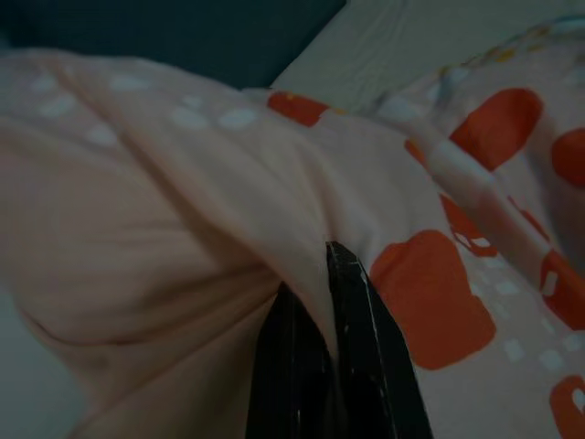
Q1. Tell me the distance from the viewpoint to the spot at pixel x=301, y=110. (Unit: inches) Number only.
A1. 6.6

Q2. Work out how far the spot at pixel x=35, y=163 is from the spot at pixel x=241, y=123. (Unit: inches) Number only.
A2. 2.4

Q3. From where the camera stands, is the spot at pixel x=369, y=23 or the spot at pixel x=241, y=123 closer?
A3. spot at pixel x=241, y=123

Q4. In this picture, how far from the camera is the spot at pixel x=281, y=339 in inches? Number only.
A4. 2.8

